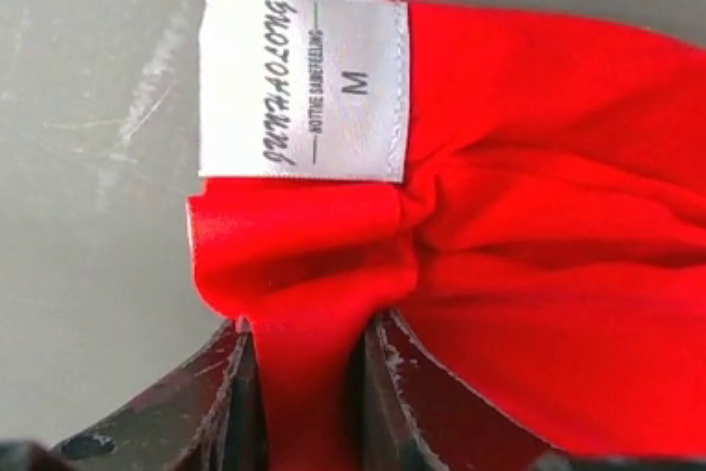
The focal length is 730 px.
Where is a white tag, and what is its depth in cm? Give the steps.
Pixel: (302, 88)
Opposite edges: (199, 82), (408, 88)
Size in pixels = √((408 - 199)² + (88 - 82)²) = 209 px
Actual size ≈ 3.7 cm
Distance from the camera = focal length × actual size / size in pixels = 730 × 3.7 / 209 = 12.9 cm
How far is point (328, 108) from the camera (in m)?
0.127
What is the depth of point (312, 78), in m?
0.127
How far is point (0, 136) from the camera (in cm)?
14.7
